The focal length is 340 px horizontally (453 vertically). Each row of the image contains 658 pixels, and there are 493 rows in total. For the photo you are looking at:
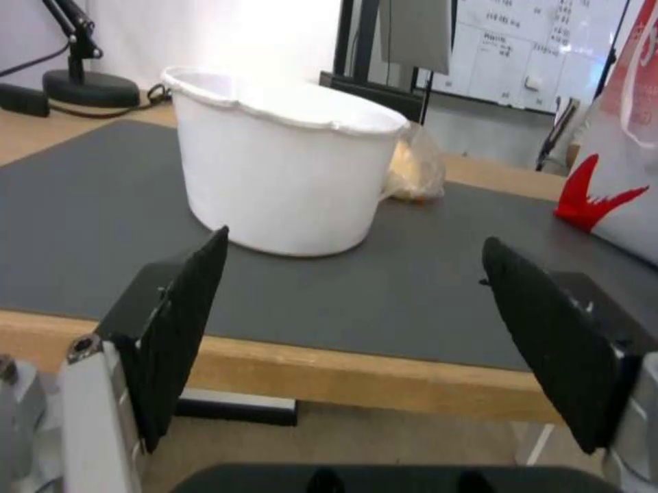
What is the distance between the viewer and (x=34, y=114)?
465 millimetres

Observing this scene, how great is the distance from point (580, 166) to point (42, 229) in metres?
0.65

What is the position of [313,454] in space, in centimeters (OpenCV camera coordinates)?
(-5.1, 52.2, 110.5)

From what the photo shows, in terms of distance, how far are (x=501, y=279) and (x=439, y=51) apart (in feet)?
5.98

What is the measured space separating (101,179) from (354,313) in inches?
11.18

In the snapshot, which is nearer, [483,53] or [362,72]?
[362,72]

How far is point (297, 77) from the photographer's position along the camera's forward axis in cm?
77.0

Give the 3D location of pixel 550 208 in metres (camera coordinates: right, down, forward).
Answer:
(0.385, -0.049, 0.575)

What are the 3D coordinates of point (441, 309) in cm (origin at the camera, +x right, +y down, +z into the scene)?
(9.3, 3.9, 27.7)

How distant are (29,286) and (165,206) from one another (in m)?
0.13

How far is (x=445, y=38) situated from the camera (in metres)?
1.63

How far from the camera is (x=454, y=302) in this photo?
28.7 cm

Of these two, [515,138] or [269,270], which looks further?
[515,138]

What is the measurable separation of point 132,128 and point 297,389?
1.462 feet

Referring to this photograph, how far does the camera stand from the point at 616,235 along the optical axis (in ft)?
1.50

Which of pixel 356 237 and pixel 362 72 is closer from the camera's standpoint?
pixel 356 237

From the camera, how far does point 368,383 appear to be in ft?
0.72

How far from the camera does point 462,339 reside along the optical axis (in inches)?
9.89

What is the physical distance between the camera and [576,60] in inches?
107.33

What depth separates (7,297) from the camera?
198 mm

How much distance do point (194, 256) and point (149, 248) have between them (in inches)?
7.40

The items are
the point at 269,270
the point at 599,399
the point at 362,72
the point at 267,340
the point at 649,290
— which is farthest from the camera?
the point at 362,72

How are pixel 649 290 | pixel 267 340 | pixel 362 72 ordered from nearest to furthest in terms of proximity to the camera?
pixel 267 340 < pixel 649 290 < pixel 362 72
